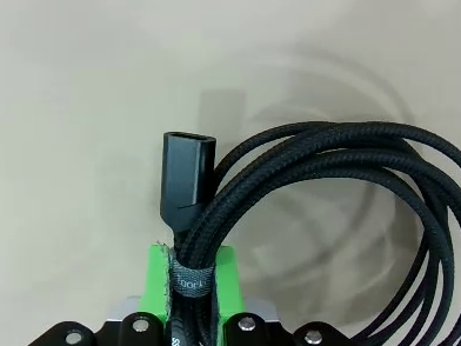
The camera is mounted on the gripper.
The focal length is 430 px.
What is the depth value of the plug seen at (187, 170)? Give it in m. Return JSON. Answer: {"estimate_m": 0.131}
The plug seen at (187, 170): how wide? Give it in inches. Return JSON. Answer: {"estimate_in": 0.6}
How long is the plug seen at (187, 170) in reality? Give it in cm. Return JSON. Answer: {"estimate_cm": 3.4}
